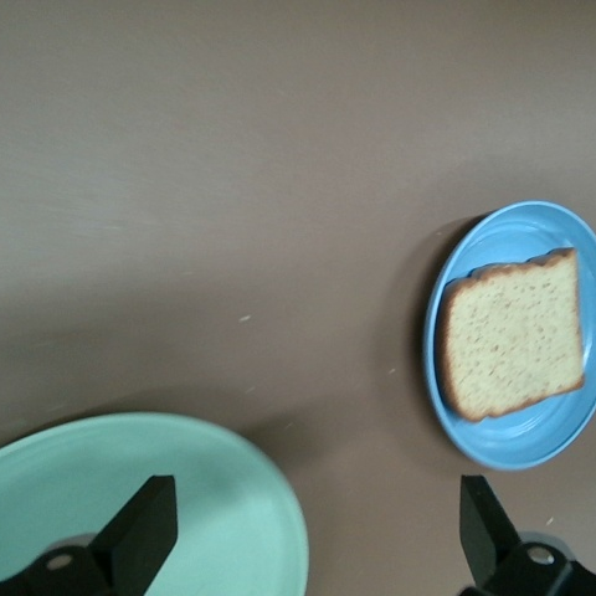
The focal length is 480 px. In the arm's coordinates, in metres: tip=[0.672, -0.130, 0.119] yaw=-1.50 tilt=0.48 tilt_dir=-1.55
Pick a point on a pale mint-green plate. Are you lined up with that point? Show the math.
Pale mint-green plate: pixel (55, 484)
Spot straight below the gripper: (230, 391)
Gap right in the picture: about -0.089 m
Gap up in the picture: about -0.029 m
Picture right, in the arm's axes = (cos(yaw), sin(yaw)) = (cos(-1.50), sin(-1.50)) = (0.071, -0.997)
Picture up, in the arm's axes = (-sin(yaw), cos(yaw)) = (0.997, 0.071)
Move = gap right * picture right + gap up * picture up = -0.089 * (0.071, -0.997) + (-0.029) * (0.997, 0.071) = (-0.035, 0.087) m
New position = tip + move = (0.672, -0.130) + (-0.035, 0.087) = (0.637, -0.043) m
Length of the move = sqrt((-0.035)^2 + 0.087^2) = 0.094 m
Lined up (within 0.02 m)? 0.094 >= 0.02, so no
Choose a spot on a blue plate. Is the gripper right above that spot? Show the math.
Blue plate: pixel (522, 440)
Spot straight below the gripper: (230, 391)
Gap right in the picture: about 0.219 m
Gap up in the picture: about -0.071 m
Picture right, in the arm's axes = (cos(yaw), sin(yaw)) = (cos(-1.50), sin(-1.50)) = (0.071, -0.997)
Picture up, in the arm's axes = (-sin(yaw), cos(yaw)) = (0.997, 0.071)
Move = gap right * picture right + gap up * picture up = 0.219 * (0.071, -0.997) + (-0.071) * (0.997, 0.071) = (-0.055, -0.223) m
New position = tip + move = (0.672, -0.130) + (-0.055, -0.223) = (0.617, -0.353) m
Length of the move = sqrt((-0.055)^2 + (-0.223)^2) = 0.230 m
Lined up (within 0.02 m)? 0.230 >= 0.02, so no
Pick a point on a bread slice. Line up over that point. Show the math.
Bread slice: pixel (510, 350)
Spot straight below the gripper: (230, 391)
Gap right in the picture: about 0.199 m
Gap up in the picture: about 0.004 m
Picture right, in the arm's axes = (cos(yaw), sin(yaw)) = (cos(-1.50), sin(-1.50)) = (0.071, -0.997)
Picture up, in the arm's axes = (-sin(yaw), cos(yaw)) = (0.997, 0.071)
Move = gap right * picture right + gap up * picture up = 0.199 * (0.071, -0.997) + 0.004 * (0.997, 0.071) = (0.018, -0.198) m
New position = tip + move = (0.672, -0.130) + (0.018, -0.198) = (0.690, -0.328) m
Length of the move = sqrt(0.018^2 + (-0.198)^2) = 0.199 m
Already lined up (within 0.02 m)? 0.199 >= 0.02, so no
